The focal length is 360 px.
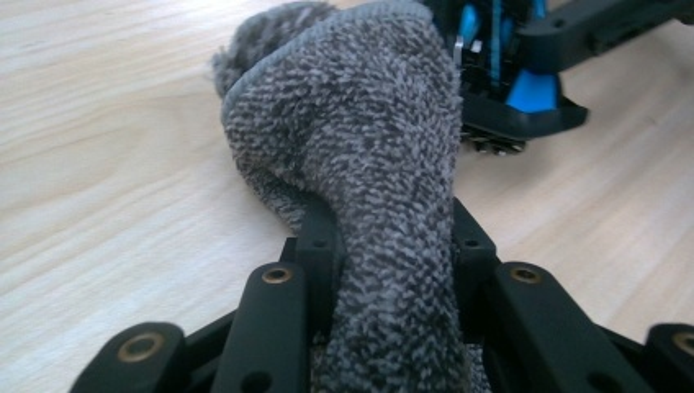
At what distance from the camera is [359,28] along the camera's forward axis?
0.246 ft

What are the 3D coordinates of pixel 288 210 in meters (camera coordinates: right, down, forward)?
(-0.016, 0.004, 0.096)

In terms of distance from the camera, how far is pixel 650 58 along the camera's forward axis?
0.633ft

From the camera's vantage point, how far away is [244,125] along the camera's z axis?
3.08 inches

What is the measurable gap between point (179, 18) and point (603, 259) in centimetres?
19.5

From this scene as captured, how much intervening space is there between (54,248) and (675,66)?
11.58 inches

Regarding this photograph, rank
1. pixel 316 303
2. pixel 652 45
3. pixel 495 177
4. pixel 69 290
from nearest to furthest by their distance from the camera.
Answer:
1. pixel 316 303
2. pixel 69 290
3. pixel 495 177
4. pixel 652 45

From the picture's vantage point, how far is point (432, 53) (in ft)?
0.265

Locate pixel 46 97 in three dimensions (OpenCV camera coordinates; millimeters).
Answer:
(-103, -34, 120)

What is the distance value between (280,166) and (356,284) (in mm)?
33

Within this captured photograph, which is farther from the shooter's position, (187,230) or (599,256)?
(599,256)

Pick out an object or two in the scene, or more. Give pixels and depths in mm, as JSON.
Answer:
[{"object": "grey fleecy cloth", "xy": [369, 164], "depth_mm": 74}]

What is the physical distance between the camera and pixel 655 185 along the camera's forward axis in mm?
158

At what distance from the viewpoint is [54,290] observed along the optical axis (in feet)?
0.327

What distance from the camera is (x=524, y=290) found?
65 millimetres

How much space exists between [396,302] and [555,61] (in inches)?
3.90

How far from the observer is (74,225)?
0.351ft
